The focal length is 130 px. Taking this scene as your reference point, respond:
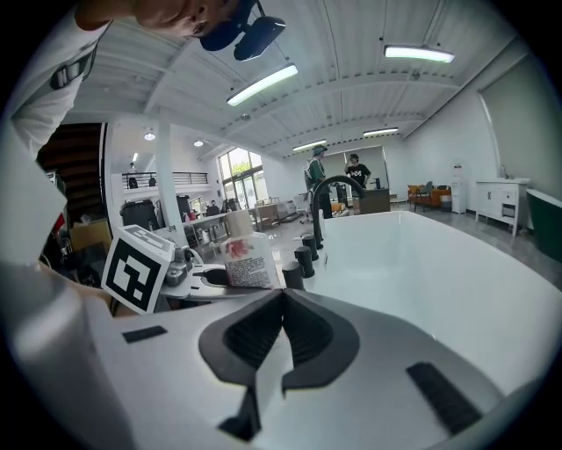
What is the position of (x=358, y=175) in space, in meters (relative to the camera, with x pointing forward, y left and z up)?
(2.854, -1.815, 1.207)

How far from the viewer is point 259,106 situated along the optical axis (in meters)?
2.33

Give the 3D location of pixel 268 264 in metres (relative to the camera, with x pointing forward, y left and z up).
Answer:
(0.165, 0.021, -0.052)

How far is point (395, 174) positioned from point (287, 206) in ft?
15.75

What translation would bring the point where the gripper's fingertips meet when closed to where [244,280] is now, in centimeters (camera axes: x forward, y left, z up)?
(4.8, 4.3, -1.7)

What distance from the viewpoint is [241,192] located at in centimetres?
553.3

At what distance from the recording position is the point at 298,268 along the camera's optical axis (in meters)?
0.28

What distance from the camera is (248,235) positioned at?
0.16 metres

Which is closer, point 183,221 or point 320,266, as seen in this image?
point 320,266

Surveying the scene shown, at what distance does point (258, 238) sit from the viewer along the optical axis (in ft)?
0.53

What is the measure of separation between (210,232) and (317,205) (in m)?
2.71

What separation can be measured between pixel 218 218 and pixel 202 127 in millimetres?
2167

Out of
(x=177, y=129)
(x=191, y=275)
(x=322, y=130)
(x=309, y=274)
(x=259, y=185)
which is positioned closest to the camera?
(x=191, y=275)

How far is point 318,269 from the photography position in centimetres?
41.9

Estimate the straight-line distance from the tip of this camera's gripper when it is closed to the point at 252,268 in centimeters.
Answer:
5.9

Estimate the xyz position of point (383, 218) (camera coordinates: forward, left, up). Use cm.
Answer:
(99.0, -86.3, 5.6)

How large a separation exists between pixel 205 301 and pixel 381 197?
2288 mm

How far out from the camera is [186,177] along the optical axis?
601.9cm

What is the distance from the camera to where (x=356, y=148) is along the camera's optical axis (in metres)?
4.66

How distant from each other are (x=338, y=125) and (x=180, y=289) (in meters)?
5.03

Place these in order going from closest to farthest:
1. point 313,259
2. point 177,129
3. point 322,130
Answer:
point 313,259
point 177,129
point 322,130

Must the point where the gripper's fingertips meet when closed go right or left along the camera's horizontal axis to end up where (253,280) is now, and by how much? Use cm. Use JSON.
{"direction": "left", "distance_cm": 3.2}

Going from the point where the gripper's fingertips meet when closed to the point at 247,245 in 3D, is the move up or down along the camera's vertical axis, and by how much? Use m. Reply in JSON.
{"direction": "up", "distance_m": 0.028}

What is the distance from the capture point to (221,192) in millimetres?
5861

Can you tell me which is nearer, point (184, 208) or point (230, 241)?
point (230, 241)

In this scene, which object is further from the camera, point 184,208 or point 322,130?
point 322,130

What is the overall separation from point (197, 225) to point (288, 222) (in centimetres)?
326.8
